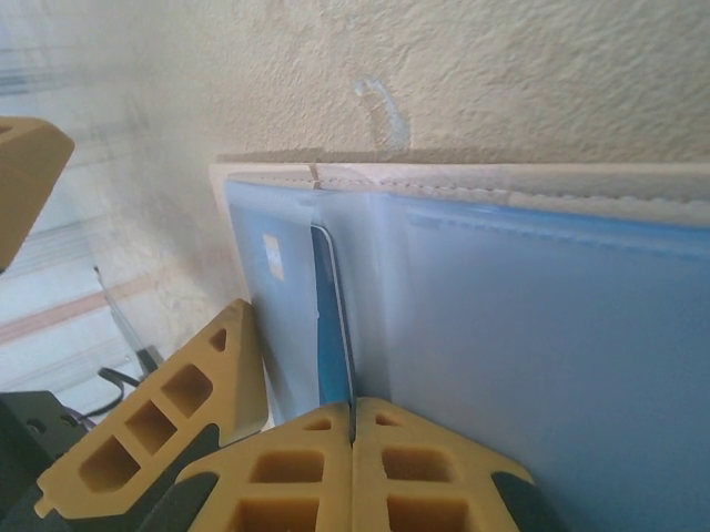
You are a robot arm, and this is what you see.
In this image, the depth of the point at <411, 262> is roughly 7 centimetres.
In this image, the depth of the point at <69, 186> is roughly 50 centimetres.
In this image, the depth of the point at <188, 37> is roughly 12 centimetres.
In this image, the depth of the point at <141, 480> is roughly 10 centimetres.
In this image, the depth of the point at <647, 41> is roughly 4 centimetres.
In this image, the depth of the point at <544, 359> is roughly 6 centimetres.
Looking through the camera, the point at <617, 267> is about 5 centimetres away.
From the point at <141, 480> to the point at <617, 267> it is 10 centimetres.
